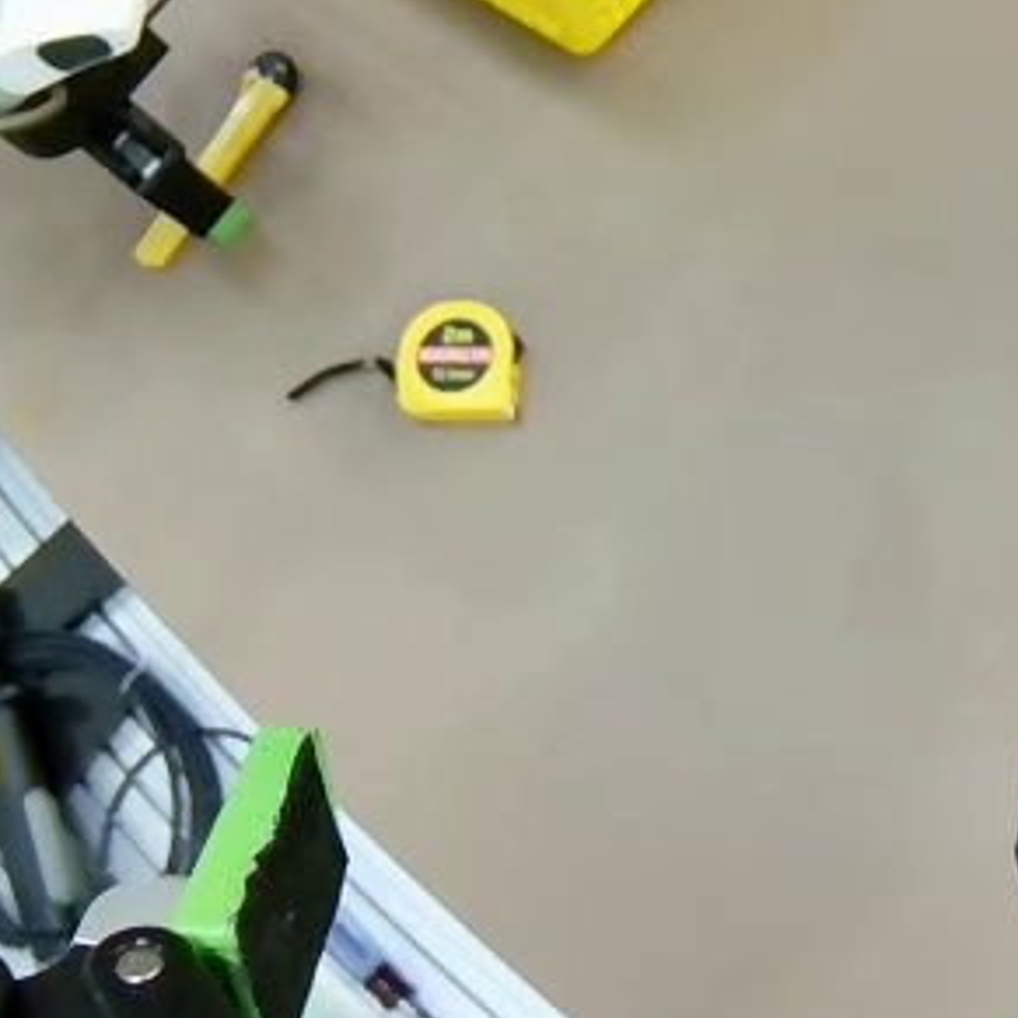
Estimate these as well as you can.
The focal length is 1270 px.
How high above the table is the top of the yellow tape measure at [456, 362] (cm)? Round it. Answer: roughly 2 centimeters
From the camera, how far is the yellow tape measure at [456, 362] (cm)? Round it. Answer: roughly 61 centimeters
